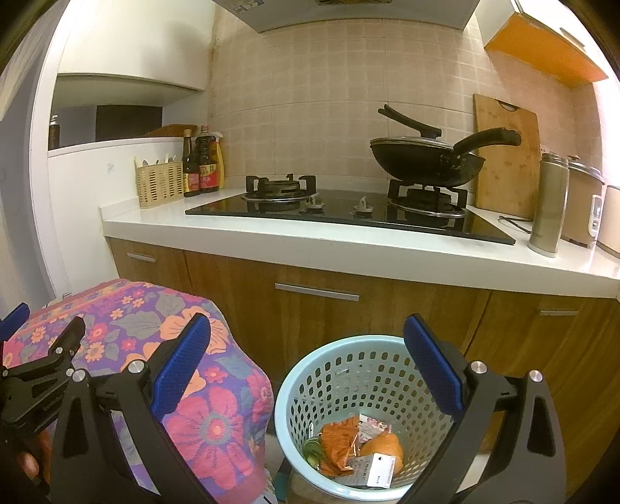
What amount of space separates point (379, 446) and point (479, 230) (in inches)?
17.21

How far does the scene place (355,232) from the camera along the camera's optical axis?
0.370 m

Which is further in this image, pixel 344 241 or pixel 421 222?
pixel 421 222

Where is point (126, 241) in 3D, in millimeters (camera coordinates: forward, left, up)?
(527, 511, 29)

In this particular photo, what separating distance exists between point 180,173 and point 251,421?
0.832 meters

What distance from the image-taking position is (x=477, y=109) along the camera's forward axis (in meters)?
0.582

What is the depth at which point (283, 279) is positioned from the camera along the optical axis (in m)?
0.407

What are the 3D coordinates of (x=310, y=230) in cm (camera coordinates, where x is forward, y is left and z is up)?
(38.2, -0.3, 3.5)

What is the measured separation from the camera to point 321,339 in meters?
0.436

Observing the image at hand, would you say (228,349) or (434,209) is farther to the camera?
(434,209)

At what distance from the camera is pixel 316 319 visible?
0.420 m

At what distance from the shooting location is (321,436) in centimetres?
33.3

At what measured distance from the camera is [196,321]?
0.307ft

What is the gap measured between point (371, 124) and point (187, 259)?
0.748m

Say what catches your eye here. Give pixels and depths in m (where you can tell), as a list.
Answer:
- small white printed carton [372,471]
- woven beige utensil basket [159,184]: 0.679 m
- black glass gas hob [348,217]
- black lidded wok [426,159]: 0.427 m
- wooden cabinet doors [348,321]: 0.401 m

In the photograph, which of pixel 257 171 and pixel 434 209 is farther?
pixel 257 171

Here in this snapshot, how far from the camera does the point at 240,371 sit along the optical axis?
0.853ft

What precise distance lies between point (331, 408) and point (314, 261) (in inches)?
11.97
